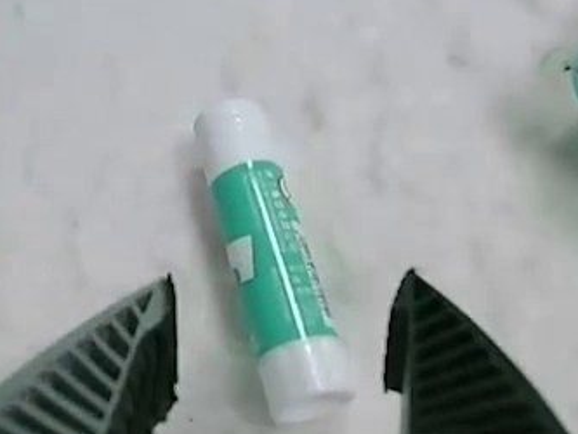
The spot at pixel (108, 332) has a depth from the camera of 116 millimeters.
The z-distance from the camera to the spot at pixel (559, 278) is 195 millimeters.
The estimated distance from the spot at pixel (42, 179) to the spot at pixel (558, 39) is 156 millimeters.
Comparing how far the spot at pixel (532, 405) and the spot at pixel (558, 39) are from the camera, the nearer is the spot at pixel (532, 405).
